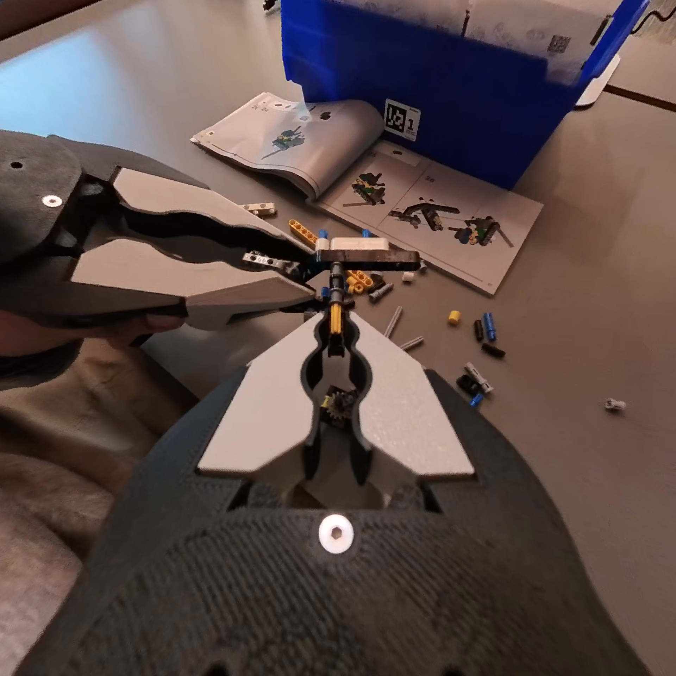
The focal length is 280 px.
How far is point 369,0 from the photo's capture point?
9.29 inches

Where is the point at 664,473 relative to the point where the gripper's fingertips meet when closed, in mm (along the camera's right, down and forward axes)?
(209, 101, 29)

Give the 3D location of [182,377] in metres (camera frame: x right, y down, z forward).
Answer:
(-0.117, 0.029, 0.213)

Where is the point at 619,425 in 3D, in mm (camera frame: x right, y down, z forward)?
(193, 60, 194)

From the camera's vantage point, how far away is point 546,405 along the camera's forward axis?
0.201 m

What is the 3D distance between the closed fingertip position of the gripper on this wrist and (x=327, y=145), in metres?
0.215

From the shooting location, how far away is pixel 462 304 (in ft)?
0.775

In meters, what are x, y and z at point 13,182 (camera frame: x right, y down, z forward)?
(-0.130, -0.062, 0.113)

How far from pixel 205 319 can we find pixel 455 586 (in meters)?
0.131

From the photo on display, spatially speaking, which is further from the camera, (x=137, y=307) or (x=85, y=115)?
(x=85, y=115)

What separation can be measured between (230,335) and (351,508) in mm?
153

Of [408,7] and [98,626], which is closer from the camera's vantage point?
[98,626]

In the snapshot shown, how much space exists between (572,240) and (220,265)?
30.7 cm

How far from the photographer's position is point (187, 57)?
0.413 metres

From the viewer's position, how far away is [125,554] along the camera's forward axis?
0.050m

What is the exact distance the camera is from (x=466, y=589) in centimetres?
4.4

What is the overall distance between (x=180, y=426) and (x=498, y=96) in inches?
12.56

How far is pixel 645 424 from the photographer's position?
7.65 inches

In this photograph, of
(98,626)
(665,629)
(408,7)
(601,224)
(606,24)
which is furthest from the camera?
(601,224)

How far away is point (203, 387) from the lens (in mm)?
210

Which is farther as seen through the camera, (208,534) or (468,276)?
(468,276)

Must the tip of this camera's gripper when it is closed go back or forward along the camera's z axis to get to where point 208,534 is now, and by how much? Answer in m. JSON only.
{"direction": "back", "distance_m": 0.103}

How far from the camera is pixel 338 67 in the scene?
0.943 ft

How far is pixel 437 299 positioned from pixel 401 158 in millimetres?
177

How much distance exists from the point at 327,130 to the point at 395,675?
0.357 metres

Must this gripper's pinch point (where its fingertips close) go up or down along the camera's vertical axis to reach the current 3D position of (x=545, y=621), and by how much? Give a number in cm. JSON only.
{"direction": "down", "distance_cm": 5.5}

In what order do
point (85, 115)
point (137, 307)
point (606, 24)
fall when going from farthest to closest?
point (85, 115), point (606, 24), point (137, 307)
